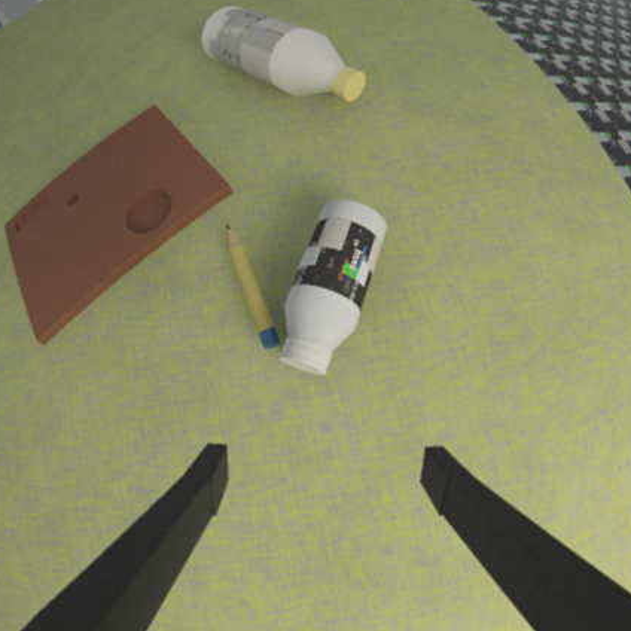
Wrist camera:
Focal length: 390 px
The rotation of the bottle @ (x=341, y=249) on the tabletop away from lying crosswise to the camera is 71°.
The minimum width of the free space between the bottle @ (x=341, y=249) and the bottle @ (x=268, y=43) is 12 cm.
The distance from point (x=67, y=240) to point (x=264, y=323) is 21 cm.
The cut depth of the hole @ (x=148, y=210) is 1 cm.
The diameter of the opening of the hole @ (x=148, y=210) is 5 cm.
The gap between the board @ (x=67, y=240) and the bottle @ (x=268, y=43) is 8 cm.
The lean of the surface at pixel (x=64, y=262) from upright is 90°.
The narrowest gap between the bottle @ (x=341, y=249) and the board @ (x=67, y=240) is 9 cm.
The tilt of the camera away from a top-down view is 19°.
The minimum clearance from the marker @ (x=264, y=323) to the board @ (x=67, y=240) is 3 cm.
